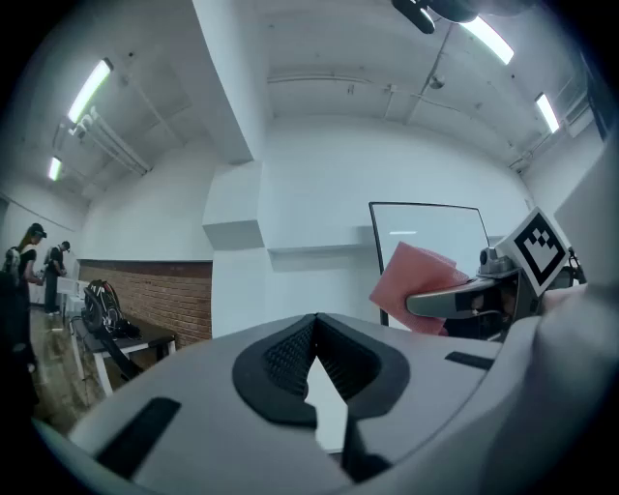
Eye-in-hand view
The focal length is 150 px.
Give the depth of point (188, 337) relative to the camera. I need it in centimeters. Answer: The estimated depth of point (188, 337) from the camera is 95.6 cm.
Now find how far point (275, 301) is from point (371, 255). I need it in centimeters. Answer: Measured point to point, point (371, 255) and point (275, 301) are 82.3 cm apart.
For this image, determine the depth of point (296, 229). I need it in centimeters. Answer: The z-distance from the camera to point (296, 229) is 99.9 cm.
